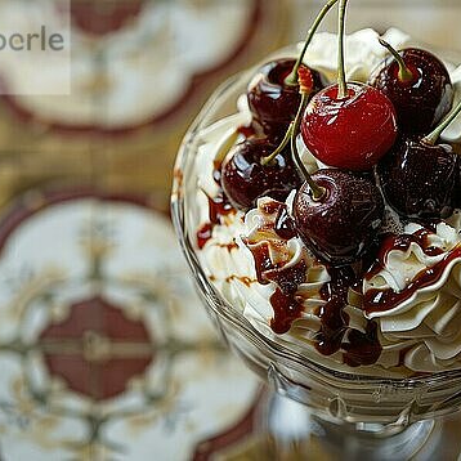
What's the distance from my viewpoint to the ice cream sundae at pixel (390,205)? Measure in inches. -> The ice cream sundae at pixel (390,205) sits about 15.8 inches away.
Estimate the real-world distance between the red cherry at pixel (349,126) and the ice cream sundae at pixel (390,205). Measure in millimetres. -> Around 24 millimetres, point to point.
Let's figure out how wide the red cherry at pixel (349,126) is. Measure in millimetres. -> I'd say 23 millimetres.
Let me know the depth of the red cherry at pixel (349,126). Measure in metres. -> 0.390 metres, roughly.
